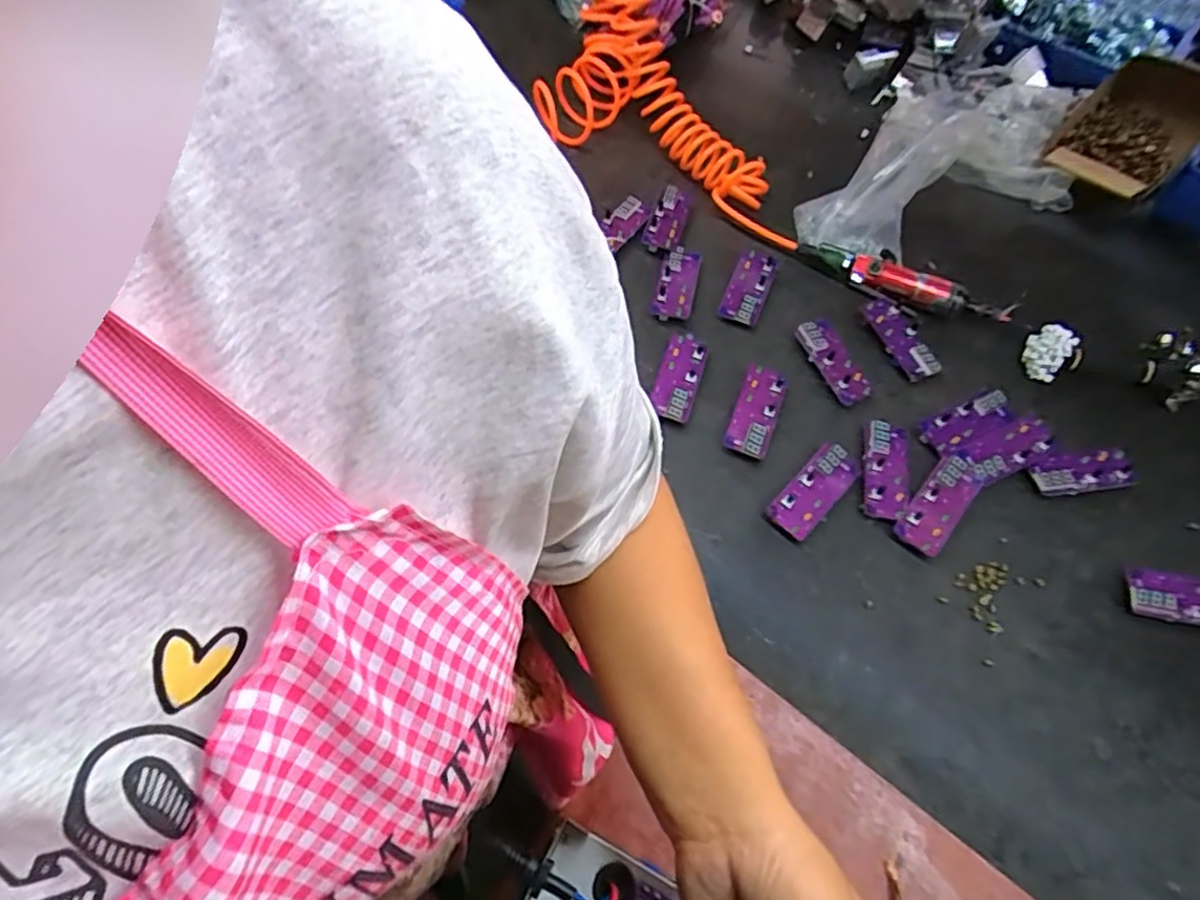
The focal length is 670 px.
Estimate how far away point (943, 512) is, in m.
0.695
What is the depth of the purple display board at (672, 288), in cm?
84.1
